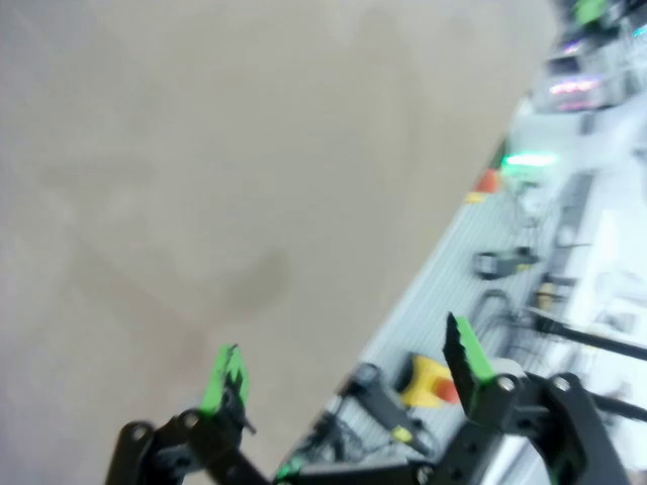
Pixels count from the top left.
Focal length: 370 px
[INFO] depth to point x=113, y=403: 21.9 cm.
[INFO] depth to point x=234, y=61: 23.5 cm.
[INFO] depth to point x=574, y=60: 171.4 cm.
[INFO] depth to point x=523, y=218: 69.7 cm.
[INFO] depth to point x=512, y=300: 75.1 cm.
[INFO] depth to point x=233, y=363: 12.8 cm.
